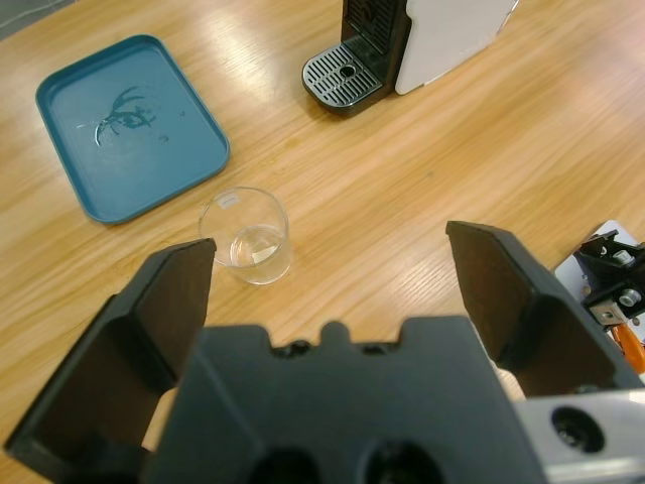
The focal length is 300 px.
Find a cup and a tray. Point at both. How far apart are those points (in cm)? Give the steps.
Cup: pixel (245, 219), depth ≈ 33.2 cm
Tray: pixel (135, 135), depth ≈ 35.4 cm
Offset across the image ≈ 17.2 cm
Depth offset = 35.4 - 33.2 = 2.2 cm
Total distance = √(offset across the image² + depth offset²) = √(17.2² + 2.2²) = 17.3 cm
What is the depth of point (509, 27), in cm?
42.5
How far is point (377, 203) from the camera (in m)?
0.343
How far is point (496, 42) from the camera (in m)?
0.415
